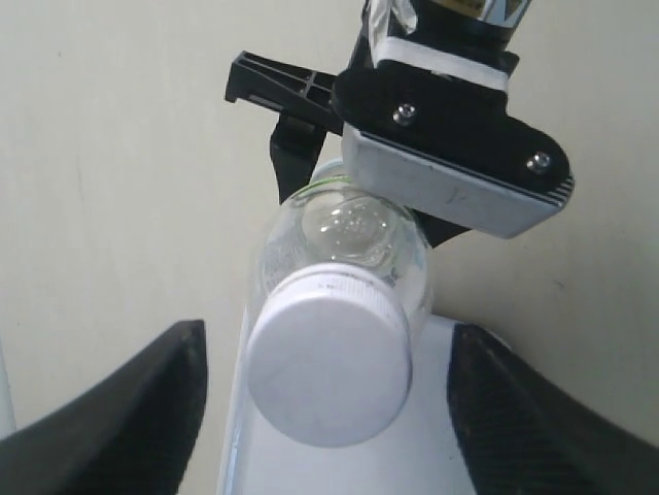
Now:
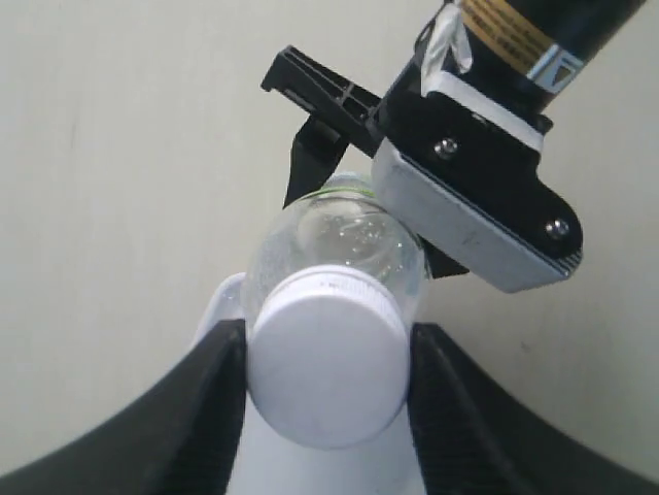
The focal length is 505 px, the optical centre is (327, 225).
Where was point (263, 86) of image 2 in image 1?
[227, 98]
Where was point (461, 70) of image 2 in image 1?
[408, 31]
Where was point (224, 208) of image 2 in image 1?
[237, 222]
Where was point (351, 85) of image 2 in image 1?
[313, 73]
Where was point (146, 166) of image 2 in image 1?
[156, 201]
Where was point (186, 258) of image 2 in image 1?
[214, 278]
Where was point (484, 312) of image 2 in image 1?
[510, 261]
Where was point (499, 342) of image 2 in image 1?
[532, 287]
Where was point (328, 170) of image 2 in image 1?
[311, 163]
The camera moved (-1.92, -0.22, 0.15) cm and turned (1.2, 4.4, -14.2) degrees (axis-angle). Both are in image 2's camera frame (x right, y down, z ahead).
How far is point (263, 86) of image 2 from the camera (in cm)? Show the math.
Match in image 1: (227, 98)
Lens distortion: small
Corrected for the turn = (227, 98) rotated by (-1.2, -4.4, 14.2) degrees = (221, 82)
Parallax in x = 221 − 263 = -42 px
Pixels from centre = 221 − 327 = -106 px
Depth = (focal length × move right − pixels from centre × move ahead) ÷ parallax = (505 × (-1.92) − (-106) × 0.15) ÷ (-42) = (-969.6 − (-15.9)) ÷ (-42) = -953.7 ÷ (-42) = 22.7 cm
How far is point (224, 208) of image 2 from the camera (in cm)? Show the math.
Match in image 1: (237, 222)
Lens distortion: small
Corrected for the turn = (237, 222) rotated by (-1.2, -4.4, 14.2) degrees = (199, 205)
Parallax in x = 199 − 224 = -25 px
Pixels from centre = 199 − 327 = -128 px
Depth = (focal length × move right − pixels from centre × move ahead) ÷ parallax = (505 × (-1.92) − (-128) × 0.15) ÷ (-25) = (-969.6 − (-19.2)) ÷ (-25) = -950.4 ÷ (-25) = 38.0 cm
